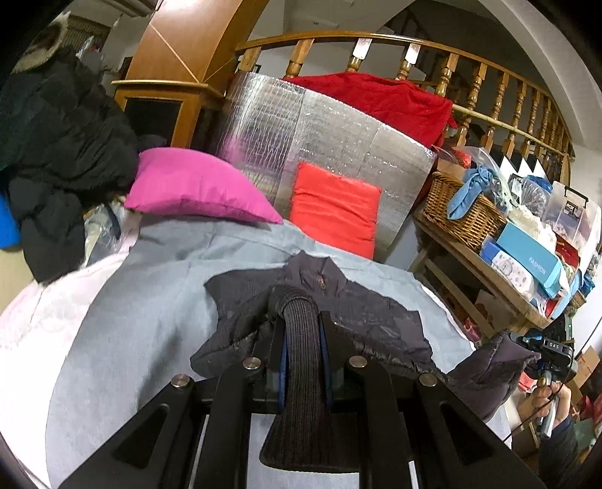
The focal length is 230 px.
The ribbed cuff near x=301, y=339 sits 10.1 centimeters from the camera.
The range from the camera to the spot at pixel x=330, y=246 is 80.2 centimeters.
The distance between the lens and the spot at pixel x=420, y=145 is 89.4 centimeters.
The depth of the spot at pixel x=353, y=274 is 70.9 centimeters.
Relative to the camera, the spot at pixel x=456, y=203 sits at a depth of 69.0 centimeters.
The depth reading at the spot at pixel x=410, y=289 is 78.1 centimeters.
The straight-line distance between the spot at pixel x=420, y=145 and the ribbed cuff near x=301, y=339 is 112.3 centimeters.
